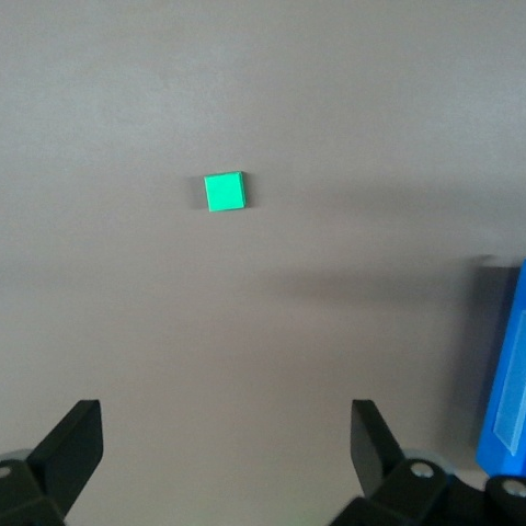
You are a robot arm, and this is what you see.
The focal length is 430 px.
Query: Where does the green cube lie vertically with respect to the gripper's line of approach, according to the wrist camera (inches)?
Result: In the wrist view, the vertical jog that puts the tool tip in line with the green cube is 4.7 inches up.
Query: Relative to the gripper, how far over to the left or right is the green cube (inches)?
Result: To be in line with the green cube, the fingertips should slide 0.7 inches left.
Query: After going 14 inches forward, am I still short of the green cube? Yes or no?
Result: no
